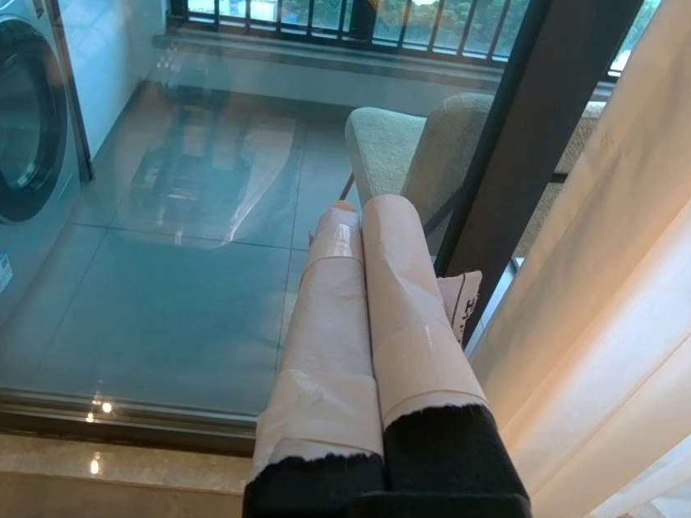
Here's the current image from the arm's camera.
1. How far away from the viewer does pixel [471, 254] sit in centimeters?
about 108.1 cm
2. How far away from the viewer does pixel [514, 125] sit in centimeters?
about 91.4 cm
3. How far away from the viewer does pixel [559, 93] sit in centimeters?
about 87.7 cm
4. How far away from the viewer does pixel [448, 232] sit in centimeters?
about 107.6 cm
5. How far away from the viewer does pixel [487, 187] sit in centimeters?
about 98.7 cm
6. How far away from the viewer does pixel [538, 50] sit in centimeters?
about 83.9 cm
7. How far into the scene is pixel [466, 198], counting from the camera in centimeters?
about 101.6 cm
